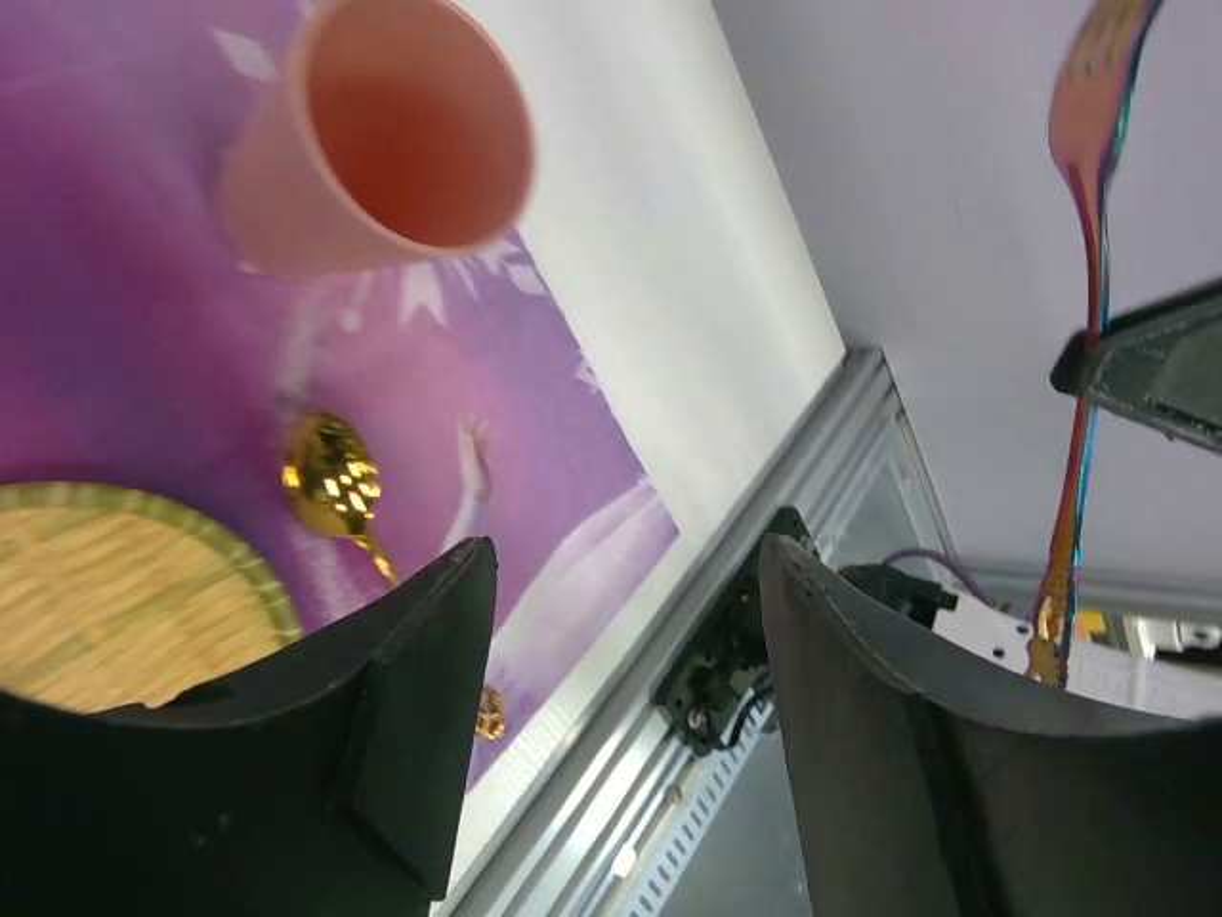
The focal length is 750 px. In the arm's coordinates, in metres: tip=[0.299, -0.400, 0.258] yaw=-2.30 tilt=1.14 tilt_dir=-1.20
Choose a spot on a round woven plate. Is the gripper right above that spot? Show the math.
Round woven plate: pixel (134, 600)
Going straight down, the gripper lands at: (250, 535)
Gap right in the image ≈ -0.044 m
Gap up in the image ≈ -0.023 m
Image right, in the arm's axes = (cos(yaw), sin(yaw)) = (cos(-2.30), sin(-2.30)) = (-0.666, -0.746)
Image up, in the arm's axes = (-sin(yaw), cos(yaw)) = (0.746, -0.666)
Move = gap right · image right + gap up · image up = -0.044 · (-0.666, -0.746) + (-0.023) · (0.746, -0.666) = (0.012, 0.048) m
New position = tip + move = (0.299, -0.400) + (0.012, 0.048) = (0.311, -0.352) m
Length of the move = √(0.012² + 0.048²) = 0.049 m
Lined up (within 0.02 m)? 0.049 ≥ 0.02, so no
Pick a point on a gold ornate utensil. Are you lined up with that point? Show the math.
Gold ornate utensil: pixel (333, 482)
Going straight down, the gripper lands at: (250, 535)
Gap right in the image ≈ 0.027 m
Gap up in the image ≈ 0.023 m
Image right, in the arm's axes = (cos(yaw), sin(yaw)) = (cos(-2.30), sin(-2.30)) = (-0.666, -0.746)
Image up, in the arm's axes = (-sin(yaw), cos(yaw)) = (0.746, -0.666)
Move = gap right · image right + gap up · image up = 0.027 · (-0.666, -0.746) + 0.023 · (0.746, -0.666) = (-0.001, -0.035) m
New position = tip + move = (0.299, -0.400) + (-0.001, -0.035) = (0.298, -0.435) m
Length of the move = √((-0.001)² + (-0.035)²) = 0.035 m
Lined up (within 0.02 m)? 0.035 ≥ 0.02, so no
